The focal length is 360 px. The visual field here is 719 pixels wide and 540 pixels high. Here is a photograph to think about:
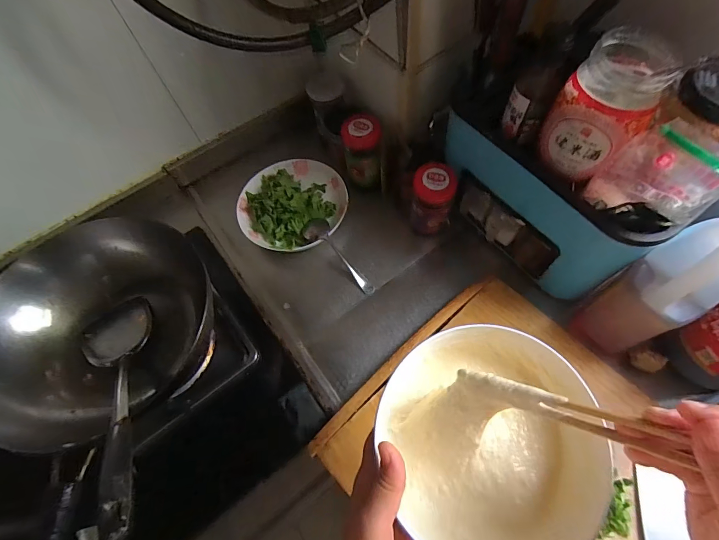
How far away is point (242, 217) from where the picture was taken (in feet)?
2.091

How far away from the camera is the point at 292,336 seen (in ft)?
1.834

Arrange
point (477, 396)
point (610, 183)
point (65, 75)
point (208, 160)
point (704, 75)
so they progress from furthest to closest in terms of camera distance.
point (208, 160) > point (65, 75) > point (610, 183) > point (704, 75) > point (477, 396)

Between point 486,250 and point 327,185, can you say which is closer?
point 486,250

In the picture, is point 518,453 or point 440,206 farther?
point 440,206

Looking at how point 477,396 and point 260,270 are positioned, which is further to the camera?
point 260,270

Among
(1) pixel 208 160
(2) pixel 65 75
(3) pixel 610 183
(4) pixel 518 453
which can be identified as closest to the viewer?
(4) pixel 518 453

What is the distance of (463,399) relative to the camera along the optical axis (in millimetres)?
264

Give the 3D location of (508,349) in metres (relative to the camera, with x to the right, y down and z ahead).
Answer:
(0.131, 0.070, 0.304)

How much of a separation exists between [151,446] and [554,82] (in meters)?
0.656

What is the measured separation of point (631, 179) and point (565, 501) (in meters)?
0.326

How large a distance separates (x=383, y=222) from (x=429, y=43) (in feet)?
0.899

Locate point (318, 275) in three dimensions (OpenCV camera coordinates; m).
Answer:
(-0.069, 0.011, 0.619)

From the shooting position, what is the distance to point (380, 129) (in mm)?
596

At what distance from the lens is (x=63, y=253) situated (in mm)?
456

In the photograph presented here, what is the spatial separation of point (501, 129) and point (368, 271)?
0.284m

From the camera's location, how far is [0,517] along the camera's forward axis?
627 mm

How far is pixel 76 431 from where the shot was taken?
17.56 inches

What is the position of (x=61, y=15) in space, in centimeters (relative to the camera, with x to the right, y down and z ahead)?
(-36.7, -31.4, 47.7)

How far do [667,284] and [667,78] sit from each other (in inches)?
8.18

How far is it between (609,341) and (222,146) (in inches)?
29.87

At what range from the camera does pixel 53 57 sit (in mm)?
507

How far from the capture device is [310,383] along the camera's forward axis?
517 mm
